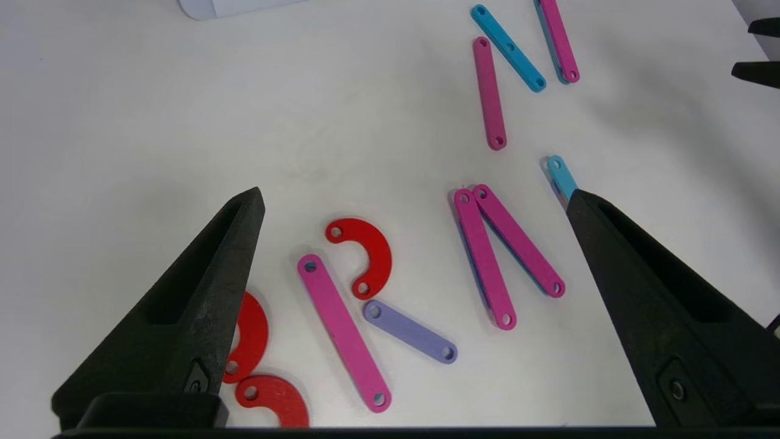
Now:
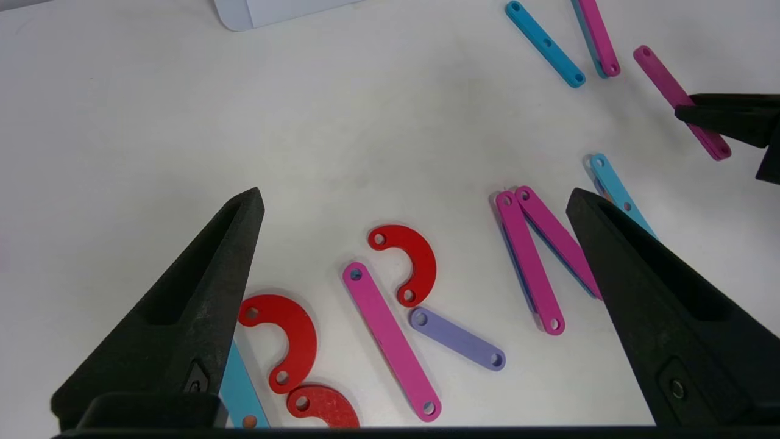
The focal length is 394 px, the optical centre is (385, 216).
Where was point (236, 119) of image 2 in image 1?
[195, 108]
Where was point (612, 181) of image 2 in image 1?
[568, 182]
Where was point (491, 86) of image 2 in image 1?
[454, 86]
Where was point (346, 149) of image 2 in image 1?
[306, 143]
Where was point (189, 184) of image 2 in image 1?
[143, 172]
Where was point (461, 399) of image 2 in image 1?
[411, 391]
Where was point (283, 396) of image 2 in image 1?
[231, 386]
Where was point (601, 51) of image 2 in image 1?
[562, 57]
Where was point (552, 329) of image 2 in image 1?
[504, 324]
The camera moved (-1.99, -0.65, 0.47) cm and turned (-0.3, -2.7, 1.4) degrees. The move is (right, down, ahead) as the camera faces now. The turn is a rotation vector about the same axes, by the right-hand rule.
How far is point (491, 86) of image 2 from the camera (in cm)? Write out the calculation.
Match in image 1: (454, 86)
Lens distortion: small
With the camera's turn undone = (454, 86) rotated by (0.3, 2.7, -1.4) degrees = (470, 81)
Shift in x = 470 - 491 = -21 px
Pixels from centre = 470 - 385 = 85 px
Depth = (focal length × move right - pixels from centre × move ahead) / shift = (394 × (-1.99) - 85 × 0.47) / (-21) = (-784.06 - 39.95) / (-21) = -824.01 / (-21) = 39.2 cm
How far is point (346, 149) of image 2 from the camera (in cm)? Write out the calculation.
Match in image 1: (306, 143)
Lens distortion: small
With the camera's turn undone = (306, 143) rotated by (0.3, 2.7, -1.4) degrees = (323, 143)
Shift in x = 323 - 346 = -23 px
Pixels from centre = 323 - 385 = -62 px
Depth = (focal length × move right - pixels from centre × move ahead) / shift = (394 × (-1.99) - (-62) × 0.47) / (-23) = (-784.06 - (-29.14)) / (-23) = -754.92 / (-23) = 32.8 cm
